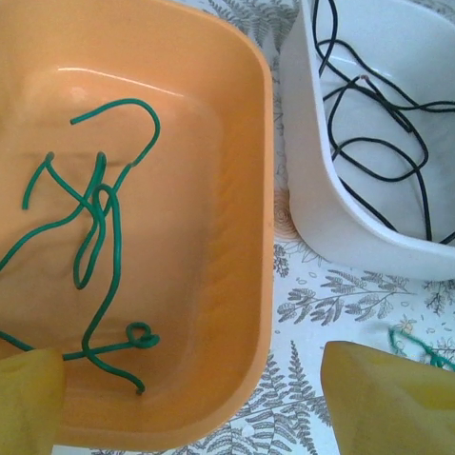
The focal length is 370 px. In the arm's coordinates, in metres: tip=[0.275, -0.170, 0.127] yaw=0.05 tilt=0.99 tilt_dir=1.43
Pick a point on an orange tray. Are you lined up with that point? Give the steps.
Orange tray: at (35, 63)
Spot straight below the gripper: (137, 399)
Error right in the picture ≈ -0.081 m
Error up in the picture ≈ 0.199 m
Picture right, in the arm's axes = (cos(yaw), sin(yaw)) = (cos(0.05), sin(0.05)) = (0.999, 0.050)
Picture up, in the arm's axes = (-sin(yaw), cos(yaw)) = (-0.050, 0.999)
Move = error right * picture right + error up * picture up = -0.081 * (0.999, 0.050) + 0.199 * (-0.050, 0.999) = (-0.091, 0.195) m
Goal = tip + move = (0.275, -0.170) + (-0.091, 0.195) = (0.184, 0.025) m
Distance to move = sqrt((-0.091)^2 + 0.195^2) = 0.215 m
Lined up (within 0.02 m)? 0.215 >= 0.02, so no
